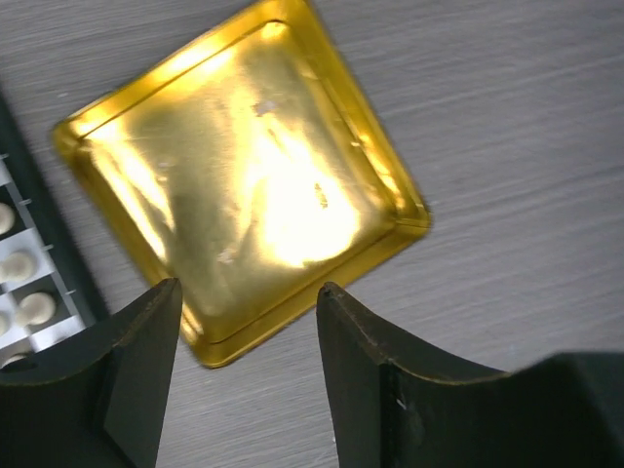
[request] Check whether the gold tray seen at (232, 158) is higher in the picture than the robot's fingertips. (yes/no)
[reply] yes
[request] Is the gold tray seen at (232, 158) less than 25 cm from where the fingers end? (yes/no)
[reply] yes
